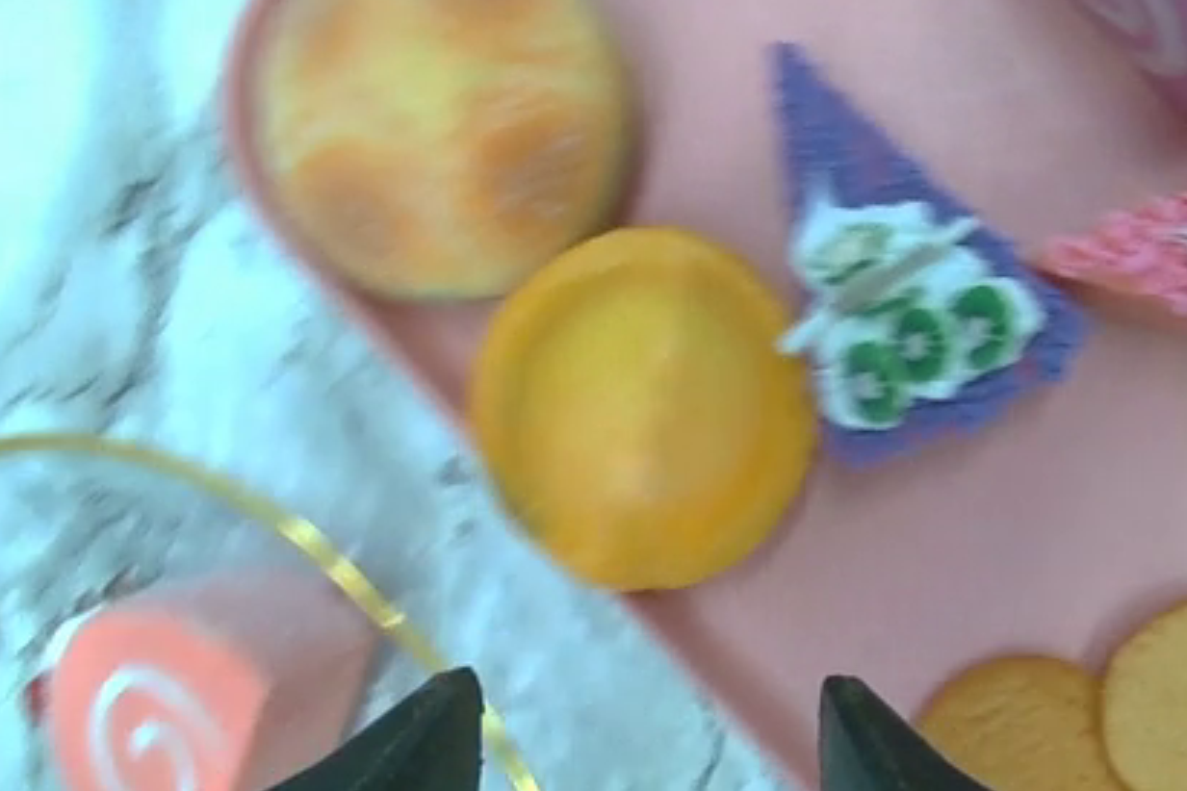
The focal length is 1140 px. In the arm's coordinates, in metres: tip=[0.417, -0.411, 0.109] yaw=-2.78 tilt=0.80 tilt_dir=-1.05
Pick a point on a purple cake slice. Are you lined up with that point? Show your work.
Purple cake slice: at (931, 324)
Spot straight below the gripper: (731, 614)
Offset right in the picture ≈ 0.037 m
Offset up in the picture ≈ 0.053 m
Picture right, in the arm's axes = (cos(yaw), sin(yaw)) = (cos(-2.78), sin(-2.78)) = (-0.935, -0.354)
Picture up, in the arm's axes = (-sin(yaw), cos(yaw)) = (0.354, -0.935)
Move = offset right × picture right + offset up × picture up = 0.037 × (-0.935, -0.354) + 0.053 × (0.354, -0.935) = (-0.016, -0.063) m
Goal = tip + move = (0.417, -0.411) + (-0.016, -0.063) = (0.401, -0.474) m
Length of the move = √((-0.016)² + (-0.063)²) = 0.065 m
Lined up (within 0.02 m)? 0.065 ≥ 0.02, so no
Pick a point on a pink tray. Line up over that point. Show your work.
Pink tray: at (1032, 535)
Spot straight below the gripper: (731, 614)
Offset right in the picture ≈ 0.059 m
Offset up in the picture ≈ 0.016 m
Picture right, in the arm's axes = (cos(yaw), sin(yaw)) = (cos(-2.78), sin(-2.78)) = (-0.935, -0.354)
Picture up, in the arm's axes = (-sin(yaw), cos(yaw)) = (0.354, -0.935)
Move = offset right × picture right + offset up × picture up = 0.059 × (-0.935, -0.354) + 0.016 × (0.354, -0.935) = (-0.050, -0.036) m
Goal = tip + move = (0.417, -0.411) + (-0.050, -0.036) = (0.367, -0.447) m
Length of the move = √((-0.050)² + (-0.036)²) = 0.062 m
Lined up before the move (within 0.02 m)? 0.062 ≥ 0.02, so no
